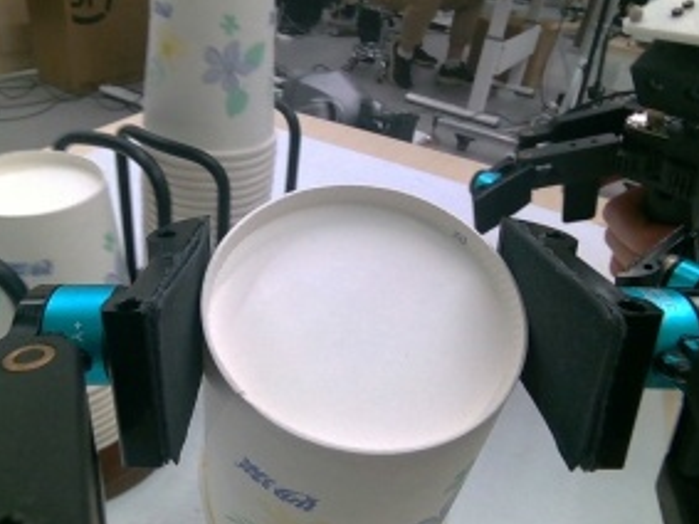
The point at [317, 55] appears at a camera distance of 3.278 meters.
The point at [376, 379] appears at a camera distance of 0.085 meters.
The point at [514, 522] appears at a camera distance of 0.251 meters.
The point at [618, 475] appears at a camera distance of 0.283 meters.
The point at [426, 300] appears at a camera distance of 0.096 meters.
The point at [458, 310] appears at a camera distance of 0.095 meters.
